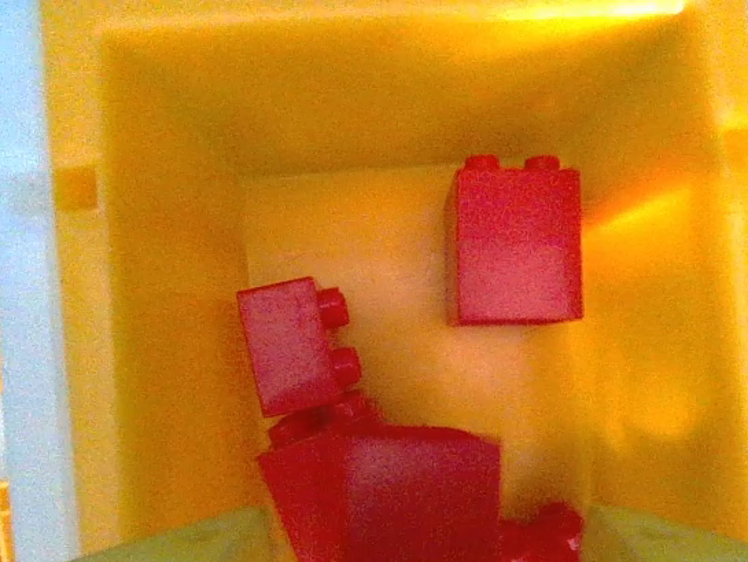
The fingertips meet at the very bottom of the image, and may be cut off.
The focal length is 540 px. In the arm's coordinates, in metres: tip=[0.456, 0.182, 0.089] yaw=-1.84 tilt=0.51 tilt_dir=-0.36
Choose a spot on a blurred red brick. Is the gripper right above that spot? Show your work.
Blurred red brick: at (416, 535)
Spot straight below the gripper: (425, 530)
Offset right in the image ≈ -0.002 m
Offset up in the image ≈ -0.001 m
Image right, in the arm's axes = (cos(yaw), sin(yaw)) = (cos(-1.84), sin(-1.84)) = (-0.266, -0.964)
Image up, in the arm's axes = (-sin(yaw), cos(yaw)) = (0.964, -0.266)
Move = offset right · image right + offset up · image up = -0.002 · (-0.266, -0.964) + (-0.001) · (0.964, -0.266) = (0.000, 0.002) m
Goal = tip + move = (0.456, 0.182) + (0.000, 0.002) = (0.456, 0.184) m
Length of the move = √(0.000² + 0.002²) = 0.002 m
Lined up (within 0.02 m)? 0.002 < 0.02, so yes
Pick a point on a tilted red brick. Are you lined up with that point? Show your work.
Tilted red brick: at (291, 344)
Spot straight below the gripper: (425, 530)
Offset right in the image ≈ -0.030 m
Offset up in the image ≈ 0.034 m
Image right, in the arm's axes = (cos(yaw), sin(yaw)) = (cos(-1.84), sin(-1.84)) = (-0.266, -0.964)
Image up, in the arm's axes = (-sin(yaw), cos(yaw)) = (0.964, -0.266)
Move = offset right · image right + offset up · image up = -0.030 · (-0.266, -0.964) + 0.034 · (0.964, -0.266) = (0.041, 0.020) m
Goal = tip + move = (0.456, 0.182) + (0.041, 0.020) = (0.497, 0.202) m
Length of the move = √(0.041² + 0.020²) = 0.046 m
Lined up (within 0.02 m)? 0.046 ≥ 0.02, so no
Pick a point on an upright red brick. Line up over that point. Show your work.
Upright red brick: at (516, 246)
Spot straight below the gripper: (425, 530)
Offset right in the image ≈ 0.024 m
Offset up in the image ≈ 0.059 m
Image right, in the arm's axes = (cos(yaw), sin(yaw)) = (cos(-1.84), sin(-1.84)) = (-0.266, -0.964)
Image up, in the arm's axes = (-sin(yaw), cos(yaw)) = (0.964, -0.266)
Move = offset right · image right + offset up · image up = 0.024 · (-0.266, -0.964) + 0.059 · (0.964, -0.266) = (0.050, -0.039) m
Goal = tip + move = (0.456, 0.182) + (0.050, -0.039) = (0.506, 0.143) m
Length of the move = √(0.050² + (-0.039)²) = 0.063 m
Lined up to begin with (within 0.02 m)? 0.063 ≥ 0.02, so no
